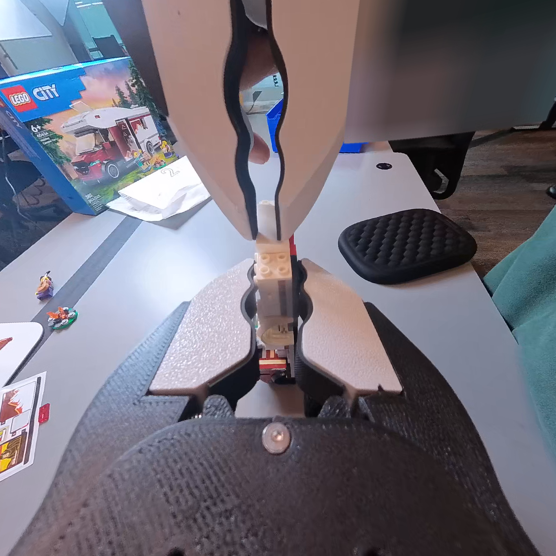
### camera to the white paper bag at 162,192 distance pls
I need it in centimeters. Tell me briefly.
Looks like 48.1 cm.

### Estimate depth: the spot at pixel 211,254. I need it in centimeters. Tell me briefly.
It's about 38.9 cm away.

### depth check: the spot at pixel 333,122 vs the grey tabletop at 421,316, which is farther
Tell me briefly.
The grey tabletop at 421,316 is deeper.

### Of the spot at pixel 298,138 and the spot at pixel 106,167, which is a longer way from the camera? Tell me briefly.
The spot at pixel 106,167, it's more distant.

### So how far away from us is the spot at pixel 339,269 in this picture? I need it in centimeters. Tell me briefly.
Somewhere near 34.2 cm.

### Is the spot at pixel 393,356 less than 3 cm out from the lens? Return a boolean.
false

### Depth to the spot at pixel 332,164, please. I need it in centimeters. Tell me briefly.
9.0 cm or so.

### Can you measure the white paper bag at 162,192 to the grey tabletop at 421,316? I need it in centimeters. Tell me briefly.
I'd say 50.8 cm.

